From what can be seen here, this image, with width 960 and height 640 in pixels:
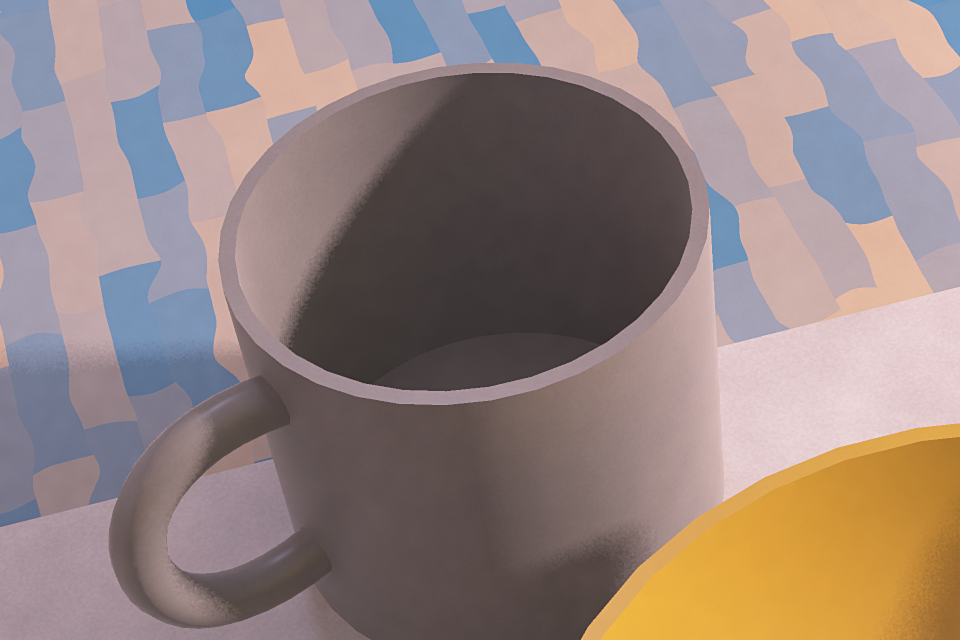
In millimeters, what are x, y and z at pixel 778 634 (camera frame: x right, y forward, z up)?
(51, 353, -54)

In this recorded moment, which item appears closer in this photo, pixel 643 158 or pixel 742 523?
pixel 742 523

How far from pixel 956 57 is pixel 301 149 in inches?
7.29

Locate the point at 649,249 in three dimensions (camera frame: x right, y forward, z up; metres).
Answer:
(0.033, 0.402, 0.014)

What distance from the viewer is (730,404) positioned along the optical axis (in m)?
0.43

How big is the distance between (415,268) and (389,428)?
0.289 feet

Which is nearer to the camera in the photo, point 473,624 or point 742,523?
point 742,523

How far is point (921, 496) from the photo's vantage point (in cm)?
35.4

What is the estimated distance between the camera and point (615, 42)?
51.3 centimetres

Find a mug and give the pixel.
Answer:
(452, 292)

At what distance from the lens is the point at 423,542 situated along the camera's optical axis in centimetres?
36.1

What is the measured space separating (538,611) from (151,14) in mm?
237

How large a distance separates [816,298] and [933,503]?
9.7 cm

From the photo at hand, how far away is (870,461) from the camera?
1.142 feet

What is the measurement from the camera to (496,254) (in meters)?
0.42

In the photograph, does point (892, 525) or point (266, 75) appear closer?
point (892, 525)

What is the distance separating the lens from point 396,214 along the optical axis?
41.2cm

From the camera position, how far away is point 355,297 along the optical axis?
41.9 centimetres
